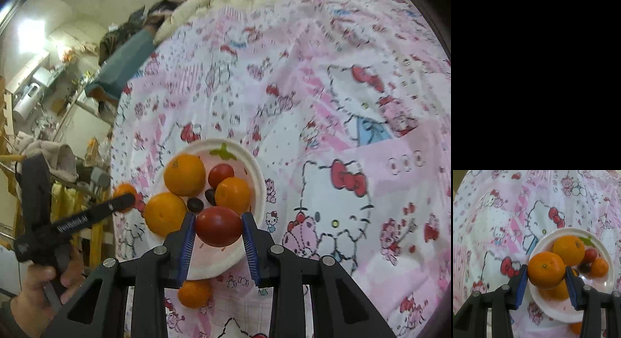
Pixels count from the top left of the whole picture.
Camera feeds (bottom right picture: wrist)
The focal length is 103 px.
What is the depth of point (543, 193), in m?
0.25
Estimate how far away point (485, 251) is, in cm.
15.6
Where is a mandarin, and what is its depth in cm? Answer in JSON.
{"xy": [546, 270], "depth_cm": 10.2}
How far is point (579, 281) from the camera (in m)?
0.09
